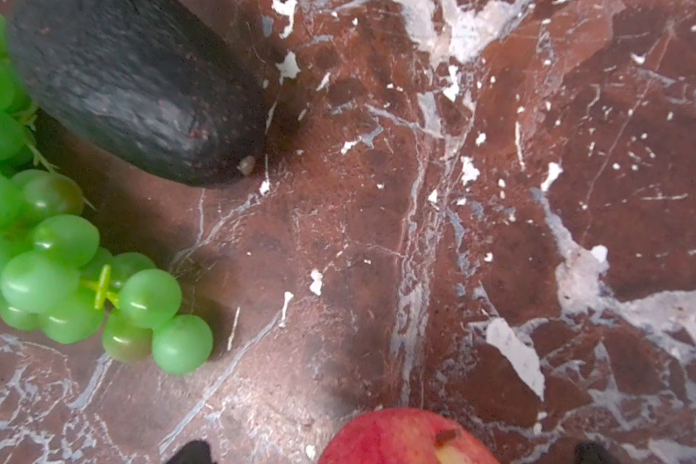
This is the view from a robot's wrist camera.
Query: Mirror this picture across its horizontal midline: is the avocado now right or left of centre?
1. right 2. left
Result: 2
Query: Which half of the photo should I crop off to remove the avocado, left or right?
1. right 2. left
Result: 2
